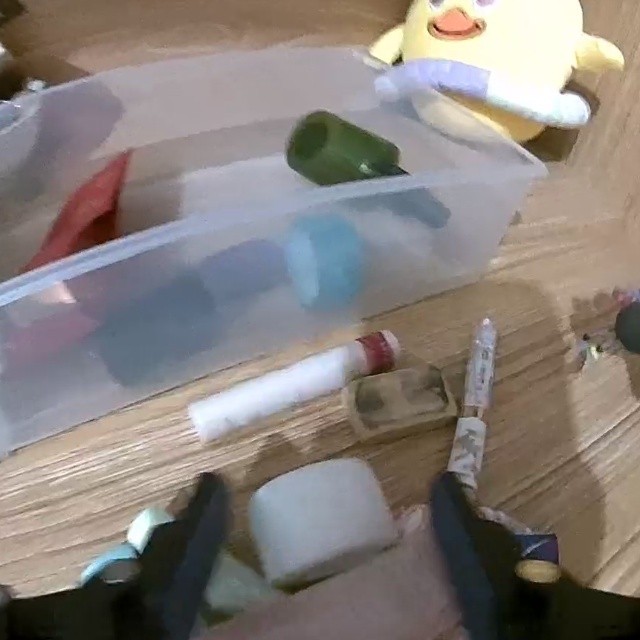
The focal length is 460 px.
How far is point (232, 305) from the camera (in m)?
0.149
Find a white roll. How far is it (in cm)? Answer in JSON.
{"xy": [324, 527], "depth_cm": 11.2}
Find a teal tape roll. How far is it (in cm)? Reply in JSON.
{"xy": [328, 263], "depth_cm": 15.6}
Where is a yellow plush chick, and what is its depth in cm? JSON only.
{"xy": [495, 44], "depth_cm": 24.4}
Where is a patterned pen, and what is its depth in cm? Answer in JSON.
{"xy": [473, 408], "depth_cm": 16.7}
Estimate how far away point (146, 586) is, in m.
0.070
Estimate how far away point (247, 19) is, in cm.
28.3
